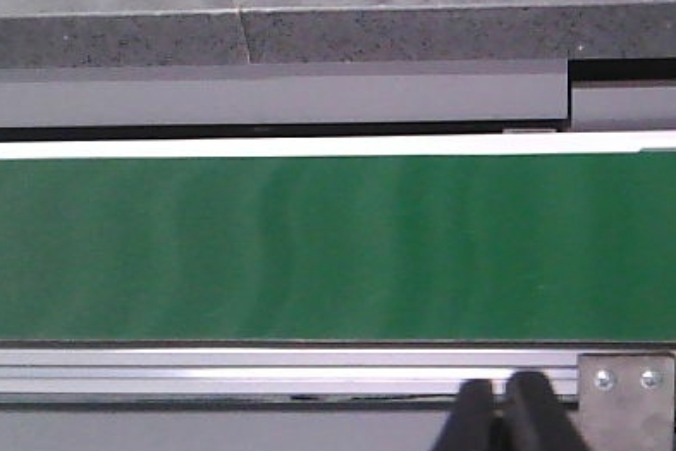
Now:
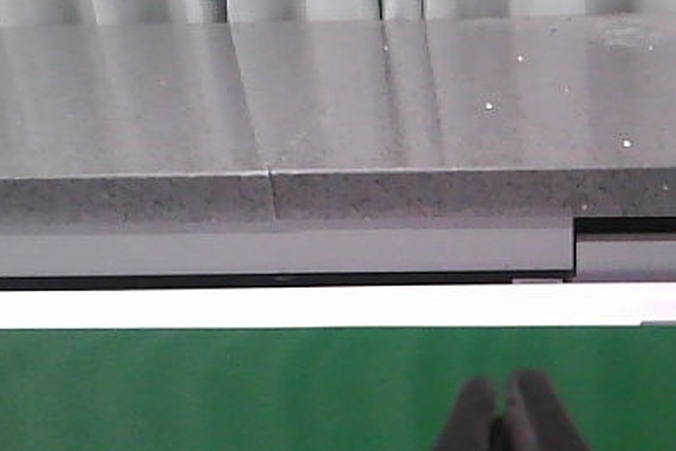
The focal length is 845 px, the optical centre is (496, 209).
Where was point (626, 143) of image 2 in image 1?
out of view
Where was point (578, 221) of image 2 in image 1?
[573, 64]
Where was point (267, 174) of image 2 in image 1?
[238, 12]
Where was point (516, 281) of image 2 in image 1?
[507, 130]
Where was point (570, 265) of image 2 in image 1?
[564, 114]
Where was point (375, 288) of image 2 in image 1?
[359, 139]
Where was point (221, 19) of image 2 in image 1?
out of view
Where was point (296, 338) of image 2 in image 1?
[270, 167]
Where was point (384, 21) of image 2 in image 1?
out of view
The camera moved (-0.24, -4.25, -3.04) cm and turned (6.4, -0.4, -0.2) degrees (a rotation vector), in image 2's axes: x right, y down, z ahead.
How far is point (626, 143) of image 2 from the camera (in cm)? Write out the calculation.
In image 1: out of view, so can't triangulate
Depth by eye ≈ 64.3 cm
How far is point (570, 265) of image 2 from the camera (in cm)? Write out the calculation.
In image 1: (564, 114)
Lens distortion: small
With the camera's turn undone = (564, 114) rotated by (-6.4, 0.4, 0.2) degrees = (570, 209)
Shift in y = 209 - 265 = -56 px
Pixels from centre = 209 - 209 = 0 px
Depth = (focal length * move down - pixels from centre * move ahead) / shift = (845 * (-4.25) - 0 * (-3.04)) / (-56) = (-3591.25 - 0) / (-56) = -3591.25 / (-56) = 64.1 cm
